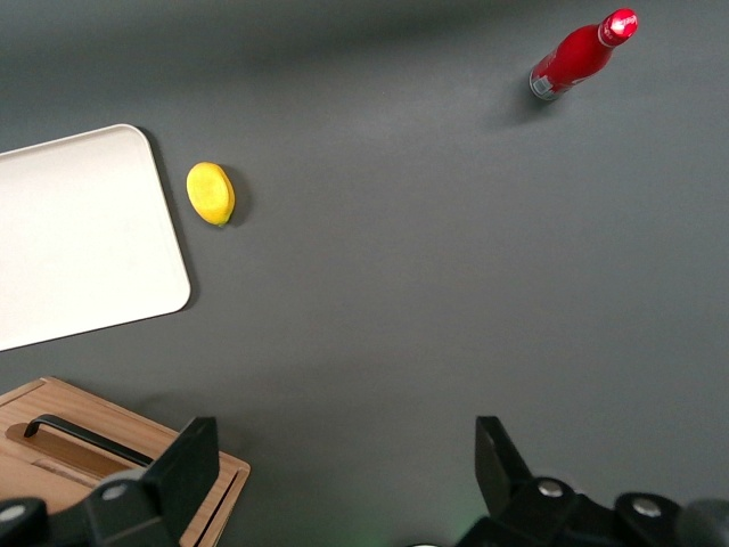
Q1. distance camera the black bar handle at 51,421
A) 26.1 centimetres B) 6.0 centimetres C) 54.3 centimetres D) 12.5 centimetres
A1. C

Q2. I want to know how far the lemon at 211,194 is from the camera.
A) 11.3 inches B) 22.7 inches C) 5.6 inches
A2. B

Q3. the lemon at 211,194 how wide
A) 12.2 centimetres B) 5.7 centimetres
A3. B

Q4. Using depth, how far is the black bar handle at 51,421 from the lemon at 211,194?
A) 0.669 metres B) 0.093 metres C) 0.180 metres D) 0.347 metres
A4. D

